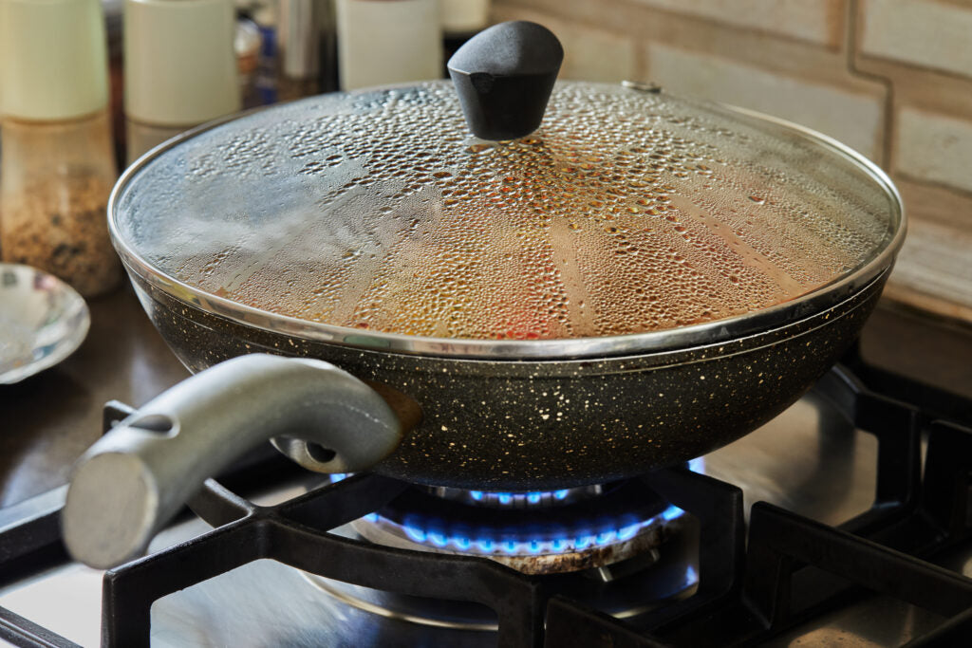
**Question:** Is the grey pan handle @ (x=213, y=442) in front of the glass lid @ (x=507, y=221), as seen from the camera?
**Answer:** yep

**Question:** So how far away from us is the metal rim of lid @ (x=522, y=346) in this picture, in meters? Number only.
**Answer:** 0.591

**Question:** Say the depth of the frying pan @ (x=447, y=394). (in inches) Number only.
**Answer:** 23.8

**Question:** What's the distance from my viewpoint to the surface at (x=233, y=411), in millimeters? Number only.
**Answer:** 543

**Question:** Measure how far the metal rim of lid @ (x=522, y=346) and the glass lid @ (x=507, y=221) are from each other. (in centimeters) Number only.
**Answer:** 7.3

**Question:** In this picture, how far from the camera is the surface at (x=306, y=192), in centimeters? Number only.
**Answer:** 68.0

